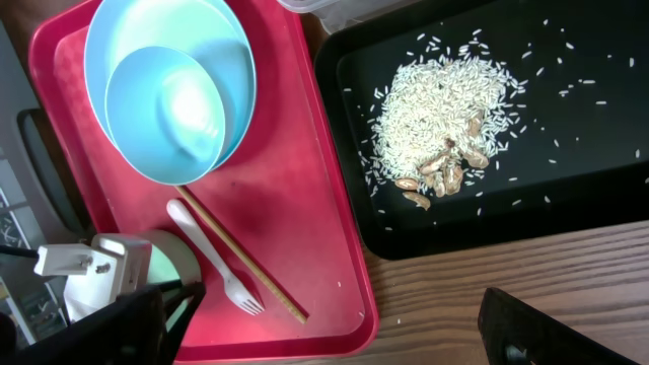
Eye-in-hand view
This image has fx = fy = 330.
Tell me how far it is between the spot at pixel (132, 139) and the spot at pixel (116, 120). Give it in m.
0.021 metres
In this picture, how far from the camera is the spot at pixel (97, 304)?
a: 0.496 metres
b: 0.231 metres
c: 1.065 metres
b: 0.231 metres
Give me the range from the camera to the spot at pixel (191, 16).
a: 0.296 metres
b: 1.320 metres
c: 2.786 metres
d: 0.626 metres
a: 0.296 metres
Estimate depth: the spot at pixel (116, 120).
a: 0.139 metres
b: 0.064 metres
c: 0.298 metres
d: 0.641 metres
c: 0.298 metres
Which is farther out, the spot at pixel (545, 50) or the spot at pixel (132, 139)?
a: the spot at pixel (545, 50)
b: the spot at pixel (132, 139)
b: the spot at pixel (132, 139)
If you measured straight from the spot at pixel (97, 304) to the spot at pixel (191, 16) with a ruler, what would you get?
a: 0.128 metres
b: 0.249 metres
b: 0.249 metres
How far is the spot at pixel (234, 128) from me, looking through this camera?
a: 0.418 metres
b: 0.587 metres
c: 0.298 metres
c: 0.298 metres
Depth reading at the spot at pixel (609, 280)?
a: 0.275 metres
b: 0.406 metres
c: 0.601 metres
a: 0.275 metres
